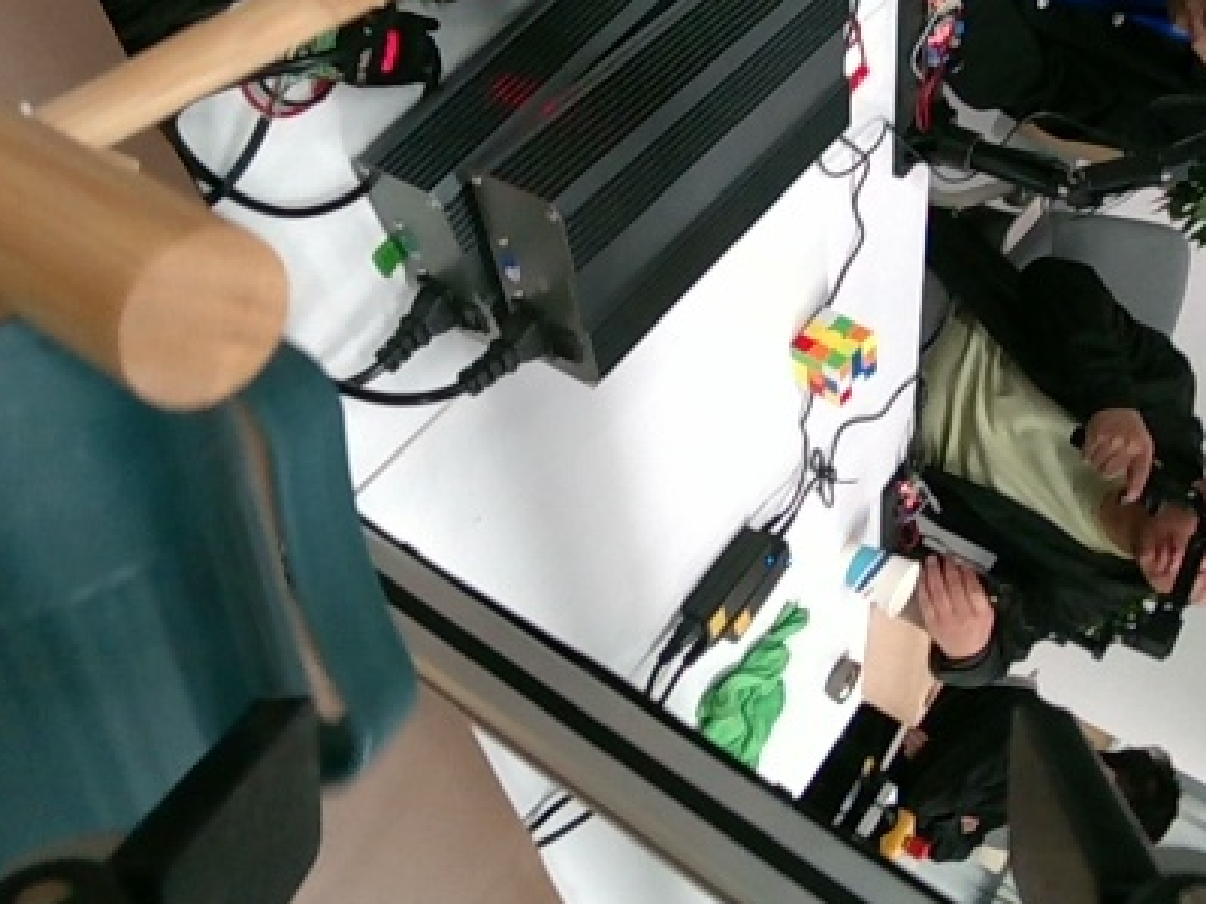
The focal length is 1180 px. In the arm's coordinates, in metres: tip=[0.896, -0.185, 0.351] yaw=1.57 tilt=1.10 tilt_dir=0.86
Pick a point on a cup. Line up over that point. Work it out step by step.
Cup: pixel (28, 609)
Going straight down, the gripper lands at: (359, 574)
Error right in the picture ≈ -0.037 m
Error up in the picture ≈ 0.014 m (measured in the arm's xy plane; from this camera angle, the point appears below the landing spot)
Picture right, in the arm's axes = (cos(yaw), sin(yaw)) = (cos(1.57), sin(1.57)) = (0.001, 1.000)
Picture up, in the arm's axes = (-sin(yaw), cos(yaw)) = (-1.000, 0.001)
Move = error right × picture right + error up × picture up = -0.037 × (0.001, 1.000) + 0.014 × (-1.000, 0.001) = (-0.014, -0.037) m
New position = tip + move = (0.896, -0.185) + (-0.014, -0.037) = (0.882, -0.222) m
Length of the move = √((-0.014)² + (-0.037)²) = 0.040 m
Lined up before the move (within 0.02 m)? 0.040 ≥ 0.02, so no
